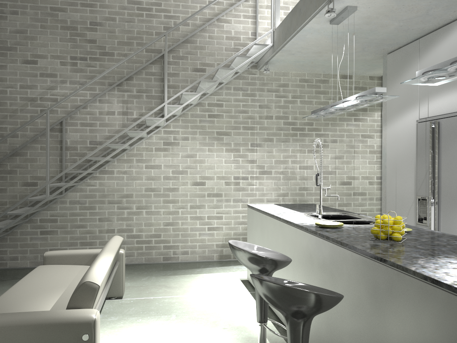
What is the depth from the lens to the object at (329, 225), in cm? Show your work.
Edge pixels: (315, 224), (342, 226)
Actual size parallel to the image plane: about 21.4 cm
Apparent size = sqrt((342 - 315)^2 + (226 - 224)^2) = 27 px
Focal length: about 400 px
Distance from the camera = focal length * actual size / apparent size = 400 * 21.4 / 27 = 317.0 cm
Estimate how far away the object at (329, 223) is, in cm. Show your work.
Edge pixels: (315, 223), (343, 224)
Actual size parallel to the image plane: about 22.3 cm
Apparent size = sqrt((343 - 315)^2 + (224 - 223)^2) = 28 px
Distance from the camera = focal length * actual size / apparent size = 400 * 22.3 / 28 = 318.6 cm
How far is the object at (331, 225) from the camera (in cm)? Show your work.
Edge pixels: (315, 224), (343, 224)
Actual size parallel to the image plane: about 22.1 cm
Apparent size = 343 - 315 = 28 px
Distance from the camera = focal length * actual size / apparent size = 400 * 22.1 / 28 = 315.7 cm
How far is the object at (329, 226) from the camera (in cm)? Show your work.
Edge pixels: (316, 225), (342, 226)
Actual size parallel to the image plane: about 20.9 cm
Apparent size = sqrt((342 - 316)^2 + (226 - 225)^2) = 26 px
Distance from the camera = focal length * actual size / apparent size = 400 * 20.9 / 26 = 321.5 cm
